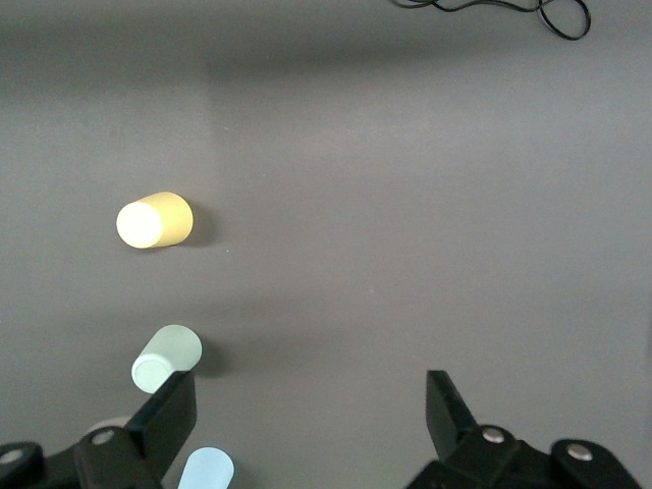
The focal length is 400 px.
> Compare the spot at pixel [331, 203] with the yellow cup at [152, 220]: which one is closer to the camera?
the yellow cup at [152, 220]
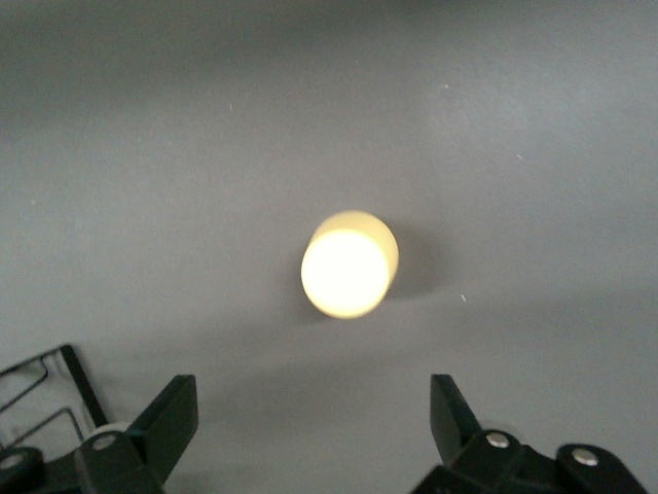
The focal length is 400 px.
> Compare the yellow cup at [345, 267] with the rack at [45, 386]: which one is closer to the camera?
the yellow cup
